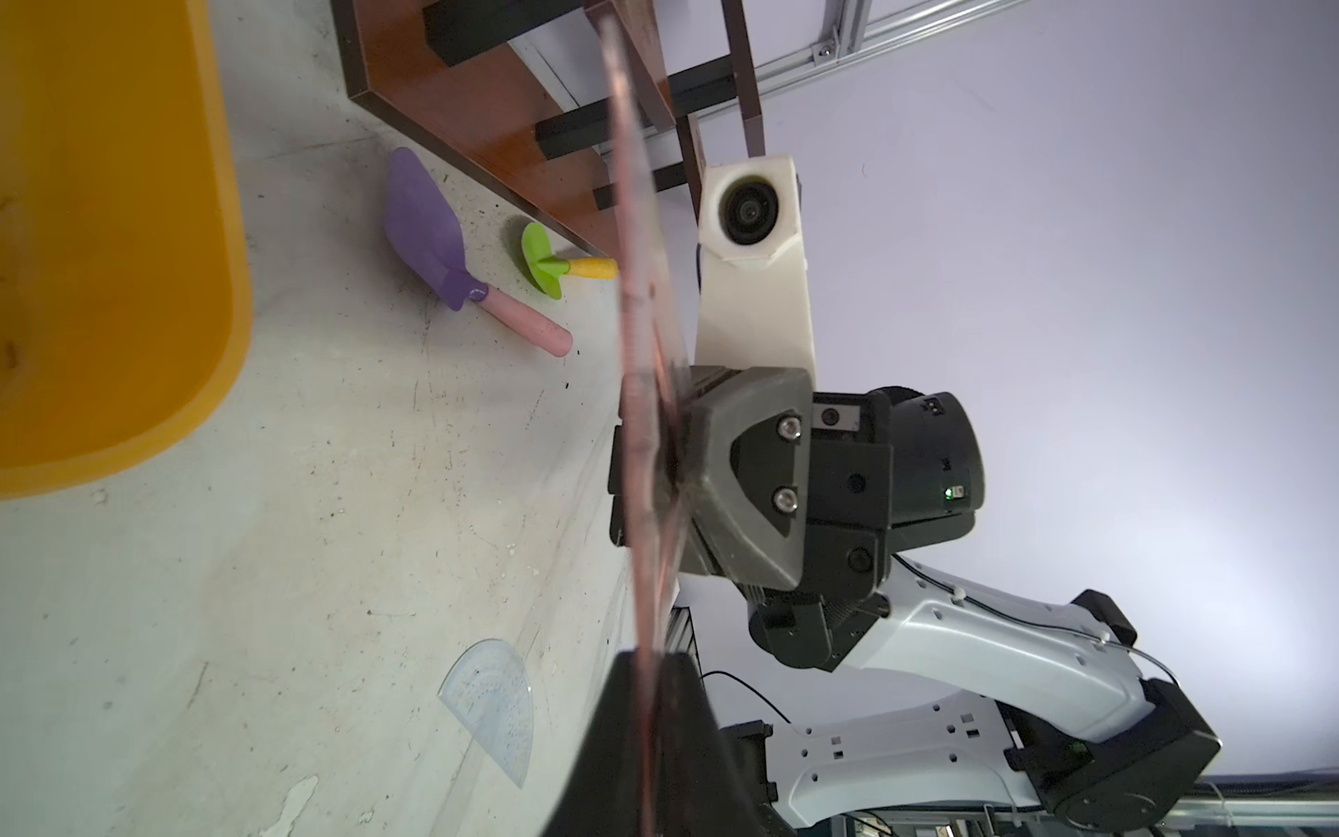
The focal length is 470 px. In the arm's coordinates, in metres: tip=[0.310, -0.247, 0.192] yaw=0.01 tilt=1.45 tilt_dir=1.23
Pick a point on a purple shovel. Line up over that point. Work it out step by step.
Purple shovel: at (427, 232)
Where the gripper would land: (92, 738)
Gap right in the picture ≈ -0.004 m
Gap up in the picture ≈ 0.259 m
Picture right, in the arm's axes = (cos(yaw), sin(yaw)) = (cos(0.01), sin(0.01)) = (1.000, 0.010)
Picture up, in the arm's axes = (-sin(yaw), cos(yaw)) = (-0.010, 1.000)
Move = gap right × picture right + gap up × picture up = -0.004 × (1.000, 0.010) + 0.259 × (-0.010, 1.000) = (-0.007, 0.259) m
Goal = tip + move = (0.310, -0.247) + (-0.007, 0.259) = (0.303, 0.012) m
Length of the move = √((-0.007)² + 0.259²) = 0.259 m
Lined up already (within 0.02 m)? 0.259 ≥ 0.02, so no
